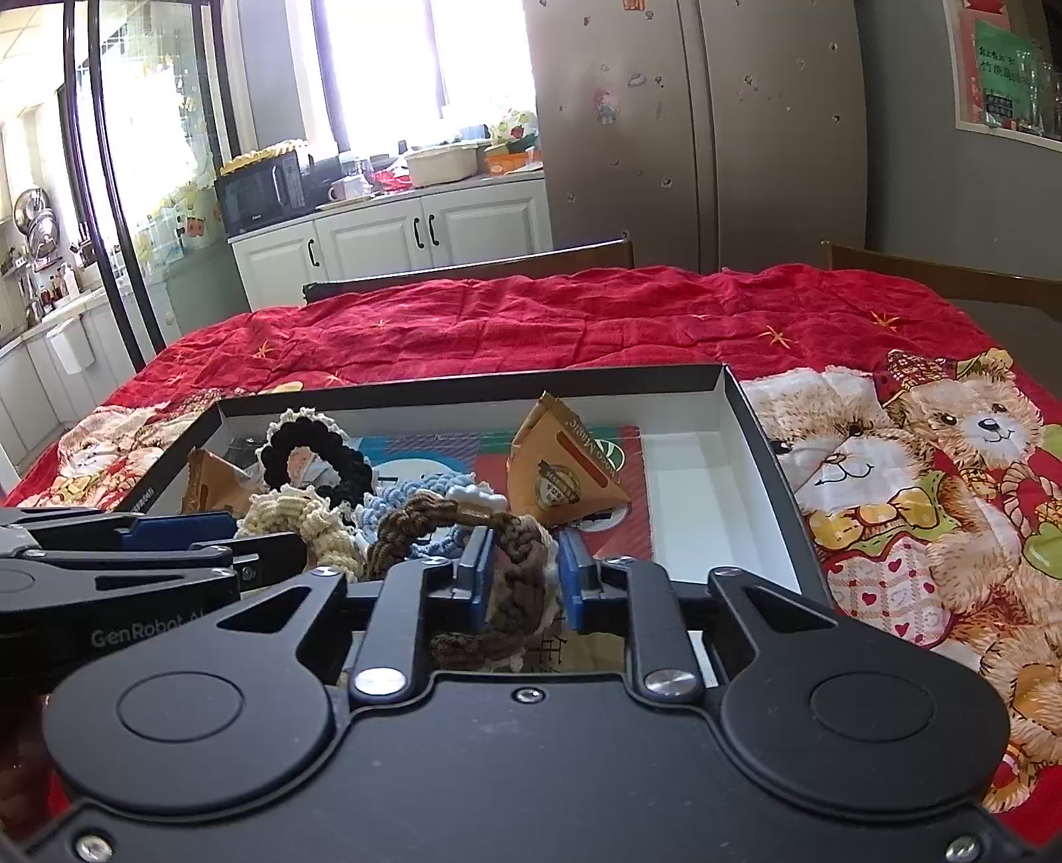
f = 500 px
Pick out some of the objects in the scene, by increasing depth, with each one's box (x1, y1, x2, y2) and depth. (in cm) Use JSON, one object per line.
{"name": "cream hair scrunchie", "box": [236, 485, 365, 582], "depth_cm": 19.0}
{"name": "brown triangular packet", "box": [507, 393, 630, 526], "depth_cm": 19.2}
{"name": "brown triangular packet", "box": [181, 449, 267, 518], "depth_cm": 19.9}
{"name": "black shallow box", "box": [119, 364, 830, 603], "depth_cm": 21.2}
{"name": "black hair scrunchie", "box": [260, 416, 373, 507], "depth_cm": 23.4}
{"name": "wooden chair", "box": [303, 240, 635, 303], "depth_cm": 54.8}
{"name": "beige refrigerator", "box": [524, 0, 867, 272], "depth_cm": 104.7}
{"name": "black microwave", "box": [216, 147, 341, 238], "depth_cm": 159.7}
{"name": "orange plastic container", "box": [485, 149, 535, 175], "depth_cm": 162.4}

